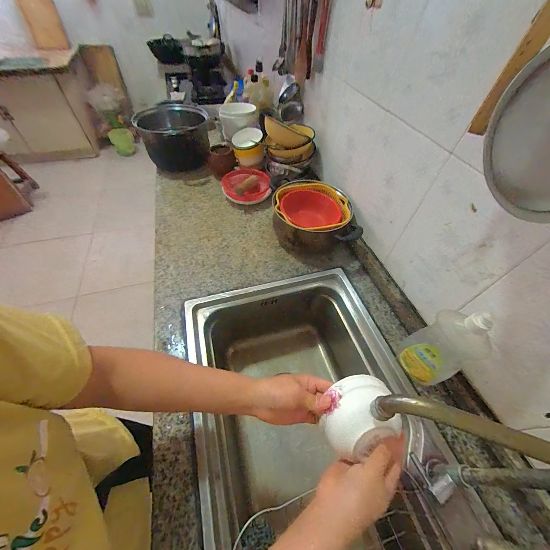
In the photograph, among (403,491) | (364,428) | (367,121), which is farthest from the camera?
(367,121)

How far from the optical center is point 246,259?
0.733 metres

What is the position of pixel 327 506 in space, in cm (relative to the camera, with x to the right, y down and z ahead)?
(5.7, 25.1, 26.1)

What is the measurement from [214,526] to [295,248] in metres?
0.622

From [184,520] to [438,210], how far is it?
0.691 meters

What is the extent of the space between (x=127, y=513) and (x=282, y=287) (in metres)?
0.500

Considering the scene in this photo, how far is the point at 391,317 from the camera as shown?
0.623 metres

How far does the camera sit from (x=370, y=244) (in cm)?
69.3

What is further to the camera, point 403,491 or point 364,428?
point 403,491

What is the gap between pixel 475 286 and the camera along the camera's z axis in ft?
1.406

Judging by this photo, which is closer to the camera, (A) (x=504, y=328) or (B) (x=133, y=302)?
(A) (x=504, y=328)

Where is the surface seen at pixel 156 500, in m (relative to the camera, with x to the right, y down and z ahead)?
(-0.193, 0.367, 0.392)

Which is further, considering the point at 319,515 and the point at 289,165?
the point at 289,165

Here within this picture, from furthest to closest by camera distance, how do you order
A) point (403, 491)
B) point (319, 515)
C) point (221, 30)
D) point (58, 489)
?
point (221, 30) > point (403, 491) > point (319, 515) > point (58, 489)

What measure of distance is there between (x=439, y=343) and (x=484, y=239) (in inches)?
7.59

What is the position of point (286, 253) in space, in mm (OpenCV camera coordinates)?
(35, -66, 747)

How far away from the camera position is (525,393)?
0.388 metres

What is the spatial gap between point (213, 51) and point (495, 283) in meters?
2.298

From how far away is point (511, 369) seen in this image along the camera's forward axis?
15.82 inches

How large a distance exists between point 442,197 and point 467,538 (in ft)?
1.866

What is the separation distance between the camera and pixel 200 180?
1.005 m

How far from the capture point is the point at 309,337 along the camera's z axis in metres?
0.803

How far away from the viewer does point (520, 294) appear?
37.0 cm
